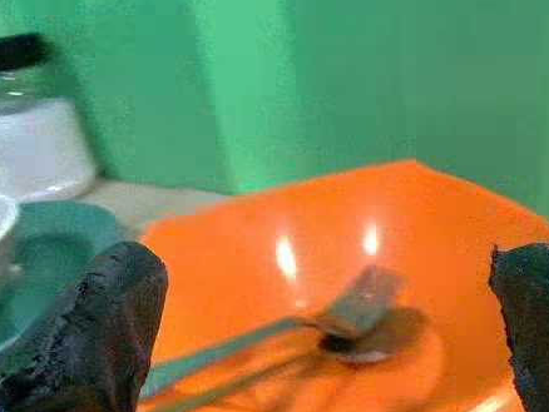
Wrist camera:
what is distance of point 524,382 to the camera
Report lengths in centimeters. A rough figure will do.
about 9 centimeters
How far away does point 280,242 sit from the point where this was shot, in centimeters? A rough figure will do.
about 27 centimeters
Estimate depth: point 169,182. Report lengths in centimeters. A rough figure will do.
about 49 centimeters
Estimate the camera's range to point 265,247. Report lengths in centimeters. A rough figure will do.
about 27 centimeters
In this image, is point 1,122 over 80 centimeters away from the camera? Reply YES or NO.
NO
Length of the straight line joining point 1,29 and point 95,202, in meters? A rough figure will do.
about 0.22 meters
